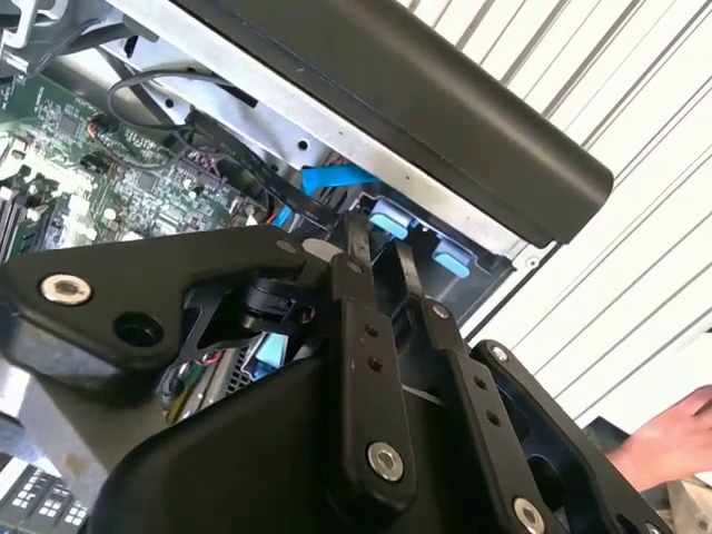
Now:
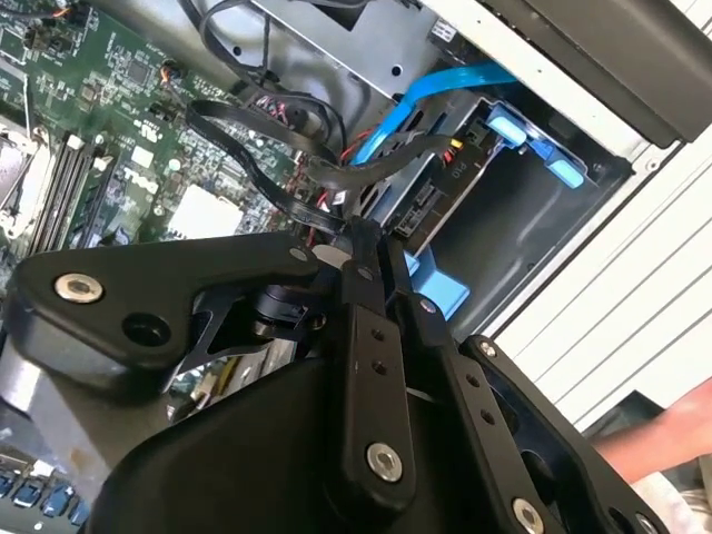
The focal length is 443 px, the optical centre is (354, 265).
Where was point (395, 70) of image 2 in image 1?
[302, 144]
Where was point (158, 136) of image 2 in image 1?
[93, 185]
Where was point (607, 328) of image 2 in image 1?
[556, 368]
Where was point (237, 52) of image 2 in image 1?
[169, 105]
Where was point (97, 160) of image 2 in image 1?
[29, 211]
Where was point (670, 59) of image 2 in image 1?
[537, 168]
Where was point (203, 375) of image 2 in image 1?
hidden
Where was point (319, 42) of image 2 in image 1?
[226, 118]
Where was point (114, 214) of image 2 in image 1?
hidden
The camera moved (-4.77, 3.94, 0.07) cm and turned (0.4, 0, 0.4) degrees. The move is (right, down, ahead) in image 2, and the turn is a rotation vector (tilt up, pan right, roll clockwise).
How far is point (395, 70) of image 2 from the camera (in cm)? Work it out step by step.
In image 1: (302, 144)
Lens distortion: small
With the camera's turn undone = (302, 144) rotated by (-0.4, 0, -0.4) degrees = (301, 148)
Disparity in x = 301 − 395 = -94 px
Pixels from centre = 301 − 354 = -53 px
Depth = (focal length × move right − pixels from centre × move ahead) ÷ disparity = (443 × (-4.77) − (-53) × 0.07) ÷ (-94) = (-2113.11 − (-3.71)) ÷ (-94) = -2109.4 ÷ (-94) = 22.4 cm
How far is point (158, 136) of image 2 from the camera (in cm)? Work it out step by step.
In image 1: (93, 185)
Lens distortion: small
With the camera's turn undone = (93, 185) rotated by (-0.4, 0, -0.4) degrees = (93, 190)
Disparity in x = 93 − 158 = -65 px
Pixels from centre = 93 − 354 = -261 px
Depth = (focal length × move right − pixels from centre × move ahead) ÷ disparity = (443 × (-4.77) − (-261) × 0.07) ÷ (-65) = (-2113.11 − (-18.27)) ÷ (-65) = -2094.84 ÷ (-65) = 32.2 cm
